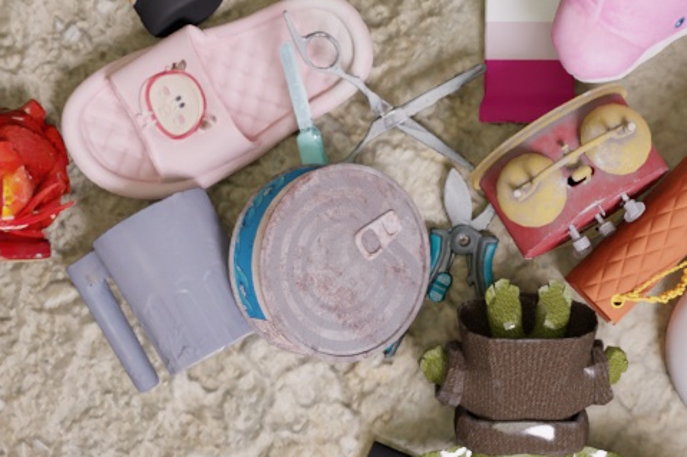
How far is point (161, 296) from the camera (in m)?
0.858
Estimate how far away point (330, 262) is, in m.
0.849
